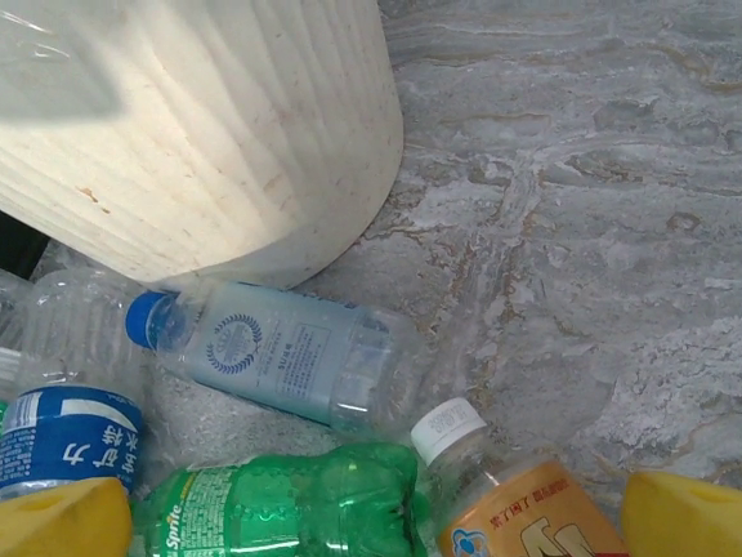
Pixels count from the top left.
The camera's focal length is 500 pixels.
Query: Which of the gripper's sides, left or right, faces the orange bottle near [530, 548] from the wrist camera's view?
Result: right
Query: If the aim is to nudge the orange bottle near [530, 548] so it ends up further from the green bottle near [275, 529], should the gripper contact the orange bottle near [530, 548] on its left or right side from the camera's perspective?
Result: left
